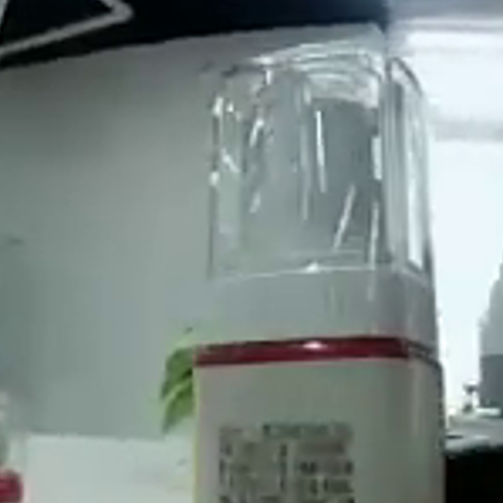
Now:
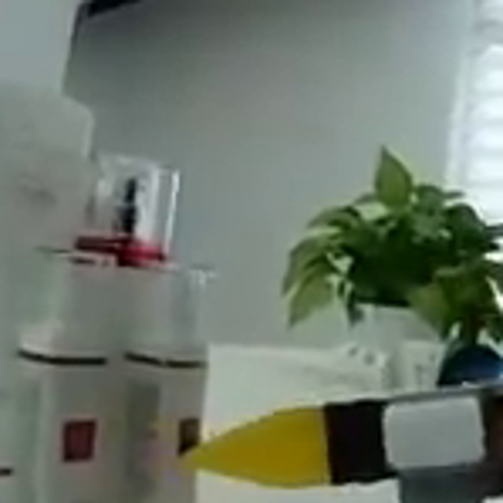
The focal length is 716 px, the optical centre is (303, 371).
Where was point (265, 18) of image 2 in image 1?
[167, 93]
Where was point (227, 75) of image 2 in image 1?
[124, 148]
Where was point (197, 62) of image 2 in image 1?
[96, 131]
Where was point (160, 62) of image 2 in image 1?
[60, 127]
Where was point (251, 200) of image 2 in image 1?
[137, 278]
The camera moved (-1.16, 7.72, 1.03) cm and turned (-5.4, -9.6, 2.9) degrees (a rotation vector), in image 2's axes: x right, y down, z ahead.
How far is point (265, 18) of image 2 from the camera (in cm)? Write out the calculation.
Same point in image 1: (167, 93)
Lens distortion: too large to triangulate
Depth: about 304.2 cm
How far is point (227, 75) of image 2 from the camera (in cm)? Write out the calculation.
Same point in image 1: (124, 148)
Lens distortion: too large to triangulate
Depth: about 313.9 cm
